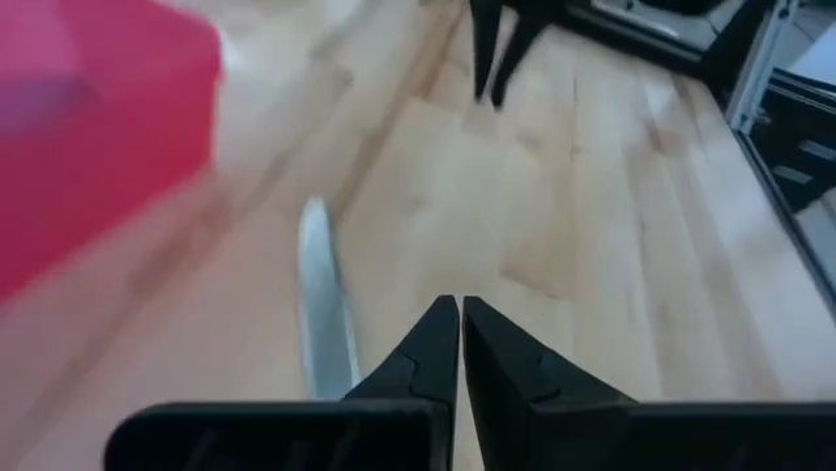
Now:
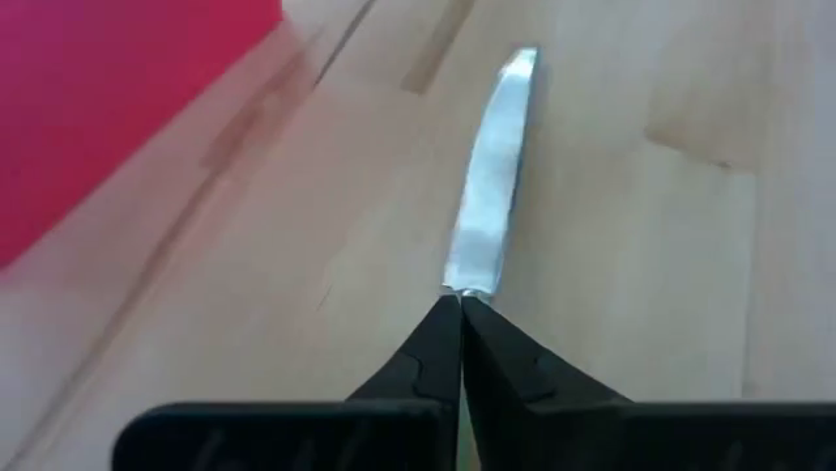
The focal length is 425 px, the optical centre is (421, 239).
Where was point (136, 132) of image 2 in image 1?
[56, 258]
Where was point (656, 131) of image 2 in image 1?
[507, 269]
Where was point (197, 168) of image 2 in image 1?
[119, 292]
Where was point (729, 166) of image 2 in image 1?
[556, 296]
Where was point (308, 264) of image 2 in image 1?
[229, 383]
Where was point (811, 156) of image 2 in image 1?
[605, 289]
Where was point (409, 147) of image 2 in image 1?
[321, 278]
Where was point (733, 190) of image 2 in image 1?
[560, 313]
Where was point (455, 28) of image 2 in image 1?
[357, 182]
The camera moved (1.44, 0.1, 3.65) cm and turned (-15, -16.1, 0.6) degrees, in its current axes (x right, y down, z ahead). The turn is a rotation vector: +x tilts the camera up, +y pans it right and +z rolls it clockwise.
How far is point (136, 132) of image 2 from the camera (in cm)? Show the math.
Match in image 1: (56, 258)
Lens distortion: small
Corrected for the turn = (56, 258) rotated by (15, 16.1, -0.6) degrees = (222, 154)
Parallax in x = 222 − 136 = 86 px
Pixels from centre = 222 − 421 = -199 px
Depth = (focal length × move right − pixels from centre × move ahead) / parallax = (425 × 1.44 − (-199) × 3.65) / 86 = (612 − (-726.35)) / 86 = 1338.35 / 86 = 15.6 cm
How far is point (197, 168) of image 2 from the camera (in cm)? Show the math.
Match in image 1: (119, 292)
Lens distortion: small
Corrected for the turn = (119, 292) rotated by (15, 16.1, -0.6) degrees = (272, 182)
Parallax in x = 272 − 197 = 75 px
Pixels from centre = 272 − 421 = -149 px
Depth = (focal length × move right − pixels from centre × move ahead) / parallax = (425 × 1.44 − (-149) × 3.65) / 75 = (612 − (-543.85)) / 75 = 1155.85 / 75 = 15.4 cm
